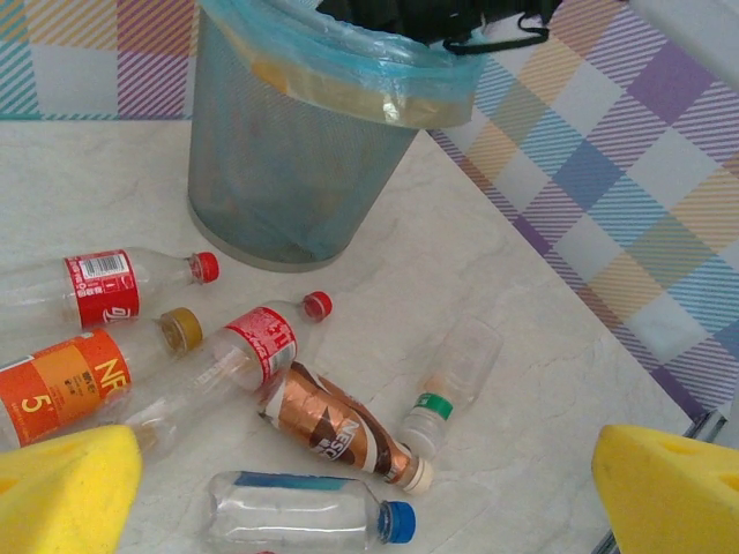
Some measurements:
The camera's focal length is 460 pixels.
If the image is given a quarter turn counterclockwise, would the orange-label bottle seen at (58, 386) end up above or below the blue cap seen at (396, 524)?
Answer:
Below.
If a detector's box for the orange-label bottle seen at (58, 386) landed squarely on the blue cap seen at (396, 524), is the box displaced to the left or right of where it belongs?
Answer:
Right.
